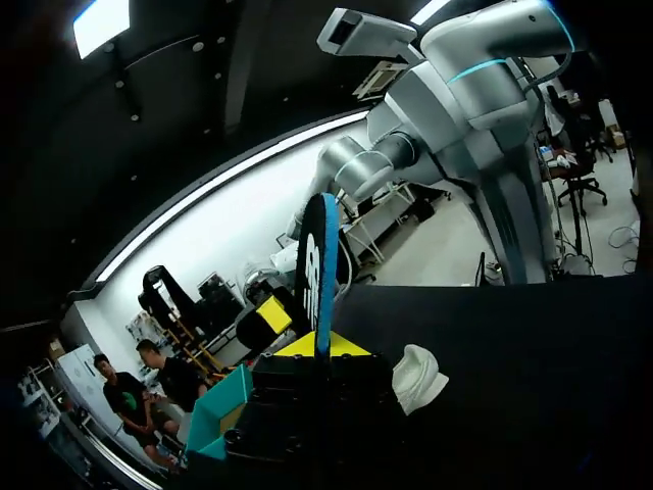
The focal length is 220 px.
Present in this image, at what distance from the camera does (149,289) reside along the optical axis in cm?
172.1

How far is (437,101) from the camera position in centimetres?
37.7

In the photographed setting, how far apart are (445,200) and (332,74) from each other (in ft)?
10.64

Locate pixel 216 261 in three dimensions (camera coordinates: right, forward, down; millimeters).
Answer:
(-1591, 2902, 170)

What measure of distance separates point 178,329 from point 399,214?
430.6cm

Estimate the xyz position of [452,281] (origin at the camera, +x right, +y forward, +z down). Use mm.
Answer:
(1168, 1710, 282)

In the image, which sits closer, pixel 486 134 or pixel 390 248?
pixel 486 134

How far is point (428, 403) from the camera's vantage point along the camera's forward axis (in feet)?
1.01

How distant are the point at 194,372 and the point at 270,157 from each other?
3.33 metres

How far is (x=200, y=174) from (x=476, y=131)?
10.695ft

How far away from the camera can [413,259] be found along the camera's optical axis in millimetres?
2620

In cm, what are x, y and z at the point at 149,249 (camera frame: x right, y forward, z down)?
(-269.8, 251.4, -1.1)

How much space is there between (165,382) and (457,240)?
10.956ft

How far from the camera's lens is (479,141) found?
1.312ft

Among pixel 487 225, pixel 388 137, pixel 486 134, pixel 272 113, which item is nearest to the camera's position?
pixel 486 134

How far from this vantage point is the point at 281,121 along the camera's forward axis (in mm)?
3148

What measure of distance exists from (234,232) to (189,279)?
99.9cm

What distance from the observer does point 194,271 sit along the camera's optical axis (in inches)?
108.48

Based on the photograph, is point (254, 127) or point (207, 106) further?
point (254, 127)

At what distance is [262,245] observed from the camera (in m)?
3.19

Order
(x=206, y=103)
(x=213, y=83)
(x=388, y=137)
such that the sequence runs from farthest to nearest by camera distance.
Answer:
(x=206, y=103) > (x=213, y=83) > (x=388, y=137)

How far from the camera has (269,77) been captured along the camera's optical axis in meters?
2.31

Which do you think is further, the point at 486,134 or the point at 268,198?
the point at 268,198
